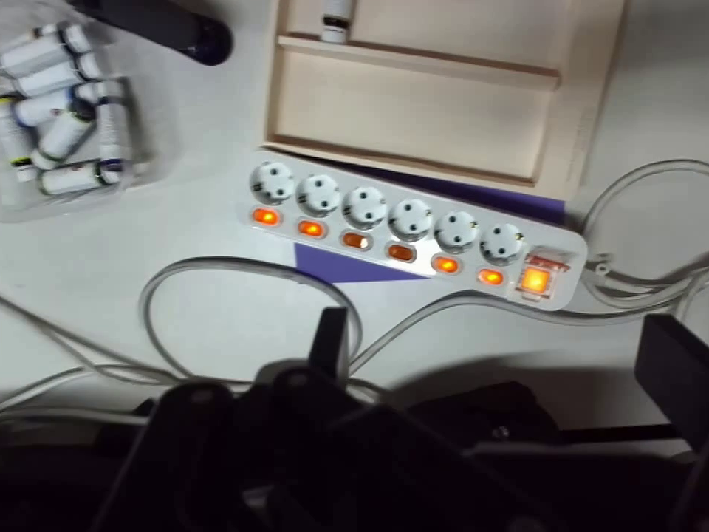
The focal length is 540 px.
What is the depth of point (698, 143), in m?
0.484
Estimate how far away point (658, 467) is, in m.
0.094
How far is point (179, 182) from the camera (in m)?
0.522
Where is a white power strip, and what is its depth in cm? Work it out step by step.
Position in the image: (512, 257)
Edges: (245, 187), (579, 276)
Size in the image = sqrt((579 - 245)^2 + (276 - 187)^2) = 346 px
Real size: about 30.6 cm
Distance = focal length * real size / size in the image = 540 * 30.6 / 346 = 47.8 cm
